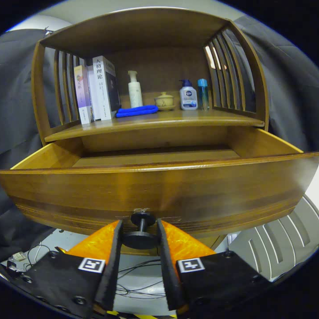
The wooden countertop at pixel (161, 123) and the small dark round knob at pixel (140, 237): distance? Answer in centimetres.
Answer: 22.4
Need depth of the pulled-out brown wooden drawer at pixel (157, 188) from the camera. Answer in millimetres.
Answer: 138
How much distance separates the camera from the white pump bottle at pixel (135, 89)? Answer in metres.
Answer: 0.445
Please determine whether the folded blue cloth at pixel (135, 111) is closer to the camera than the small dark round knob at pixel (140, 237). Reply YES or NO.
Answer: NO
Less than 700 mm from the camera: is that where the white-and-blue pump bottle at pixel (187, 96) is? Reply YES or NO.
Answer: YES
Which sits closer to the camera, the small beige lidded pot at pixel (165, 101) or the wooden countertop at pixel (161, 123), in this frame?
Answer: wooden countertop
